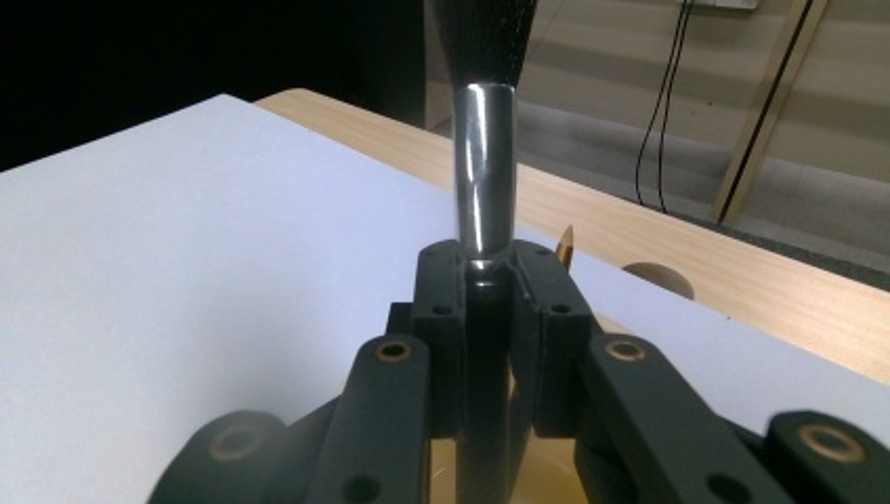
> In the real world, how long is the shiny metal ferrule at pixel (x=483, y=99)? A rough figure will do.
34 millimetres.
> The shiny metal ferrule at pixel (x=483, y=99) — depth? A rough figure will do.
80 millimetres.
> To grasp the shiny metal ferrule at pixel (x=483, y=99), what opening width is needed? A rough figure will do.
11 millimetres.
